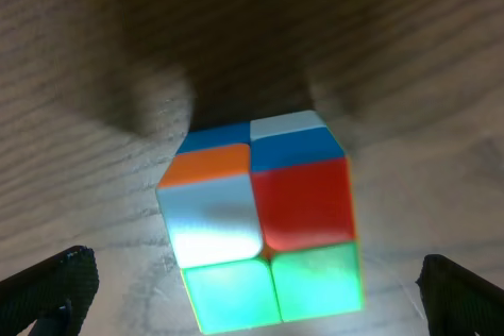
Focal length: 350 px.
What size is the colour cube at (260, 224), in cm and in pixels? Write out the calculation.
Real span ≈ 6.5 cm
Endpoints: (243, 123), (277, 322)
Span in the image = √((277 - 243)² + (322 - 123)²) = 202 px
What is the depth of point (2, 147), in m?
0.135
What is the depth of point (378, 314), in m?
0.163
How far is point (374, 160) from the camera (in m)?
0.138
